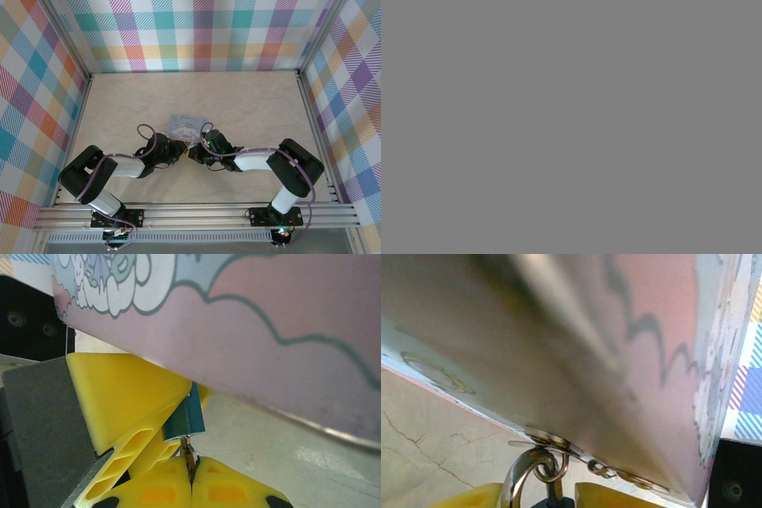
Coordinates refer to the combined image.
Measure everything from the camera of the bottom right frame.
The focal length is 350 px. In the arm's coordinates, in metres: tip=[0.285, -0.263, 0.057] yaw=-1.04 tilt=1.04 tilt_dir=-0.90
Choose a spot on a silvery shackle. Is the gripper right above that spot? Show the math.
Silvery shackle: at (515, 496)
Where the gripper would land: (539, 500)
Error right in the picture ≈ -0.012 m
Error up in the picture ≈ 0.011 m
Picture right, in the arm's axes = (cos(yaw), sin(yaw)) = (cos(-1.04), sin(-1.04)) = (0.506, -0.862)
Picture up, in the arm's axes = (-sin(yaw), cos(yaw)) = (0.862, 0.506)
Move = error right × picture right + error up × picture up = -0.012 × (0.506, -0.862) + 0.011 × (0.862, 0.506) = (0.003, 0.016) m
Goal = tip + move = (0.285, -0.263) + (0.003, 0.016) = (0.288, -0.247) m
Length of the move = √(0.003² + 0.016²) = 0.016 m
Lined up (within 0.02 m)? 0.016 < 0.02, so yes
